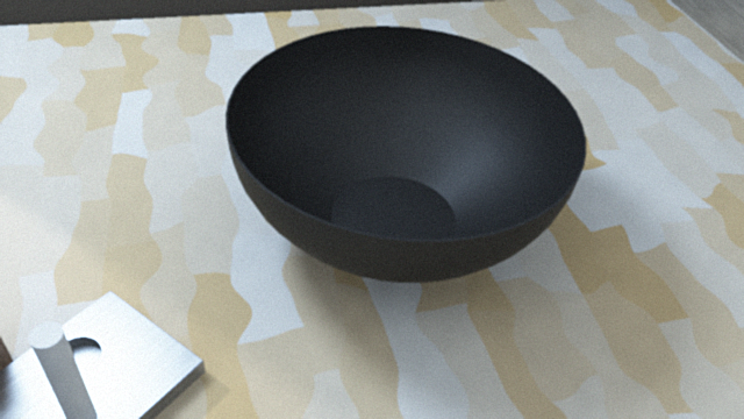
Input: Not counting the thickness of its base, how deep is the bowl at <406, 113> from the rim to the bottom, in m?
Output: ~0.09 m
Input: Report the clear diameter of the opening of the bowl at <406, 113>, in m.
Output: ~0.21 m
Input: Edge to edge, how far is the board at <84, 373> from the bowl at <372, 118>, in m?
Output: ~0.08 m
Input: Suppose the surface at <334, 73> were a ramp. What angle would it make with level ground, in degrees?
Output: ~68°
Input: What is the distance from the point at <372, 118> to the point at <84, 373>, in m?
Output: ~0.26 m
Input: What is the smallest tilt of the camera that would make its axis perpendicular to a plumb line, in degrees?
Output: ~43°
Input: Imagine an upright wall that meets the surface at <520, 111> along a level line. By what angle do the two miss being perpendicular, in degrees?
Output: ~68°
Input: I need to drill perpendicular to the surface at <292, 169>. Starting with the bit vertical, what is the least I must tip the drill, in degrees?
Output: ~39°
